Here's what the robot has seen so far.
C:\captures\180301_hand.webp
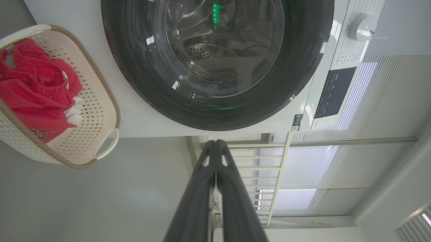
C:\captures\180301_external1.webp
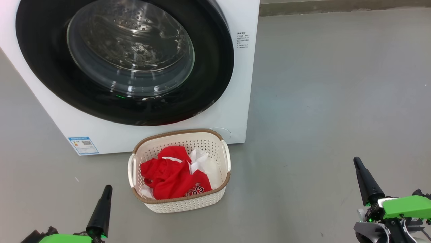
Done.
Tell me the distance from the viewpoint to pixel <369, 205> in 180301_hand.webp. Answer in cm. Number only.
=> 226.9
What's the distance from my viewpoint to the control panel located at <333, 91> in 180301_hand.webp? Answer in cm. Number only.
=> 46.1
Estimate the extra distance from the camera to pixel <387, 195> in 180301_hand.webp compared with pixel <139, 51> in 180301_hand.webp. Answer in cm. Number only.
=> 164.9
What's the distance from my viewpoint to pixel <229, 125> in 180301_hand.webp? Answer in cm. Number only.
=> 48.1
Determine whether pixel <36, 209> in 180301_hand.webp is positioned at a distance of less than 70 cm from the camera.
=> yes
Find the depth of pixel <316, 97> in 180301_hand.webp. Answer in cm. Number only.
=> 47.3
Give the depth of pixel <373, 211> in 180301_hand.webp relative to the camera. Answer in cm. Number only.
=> 226.9
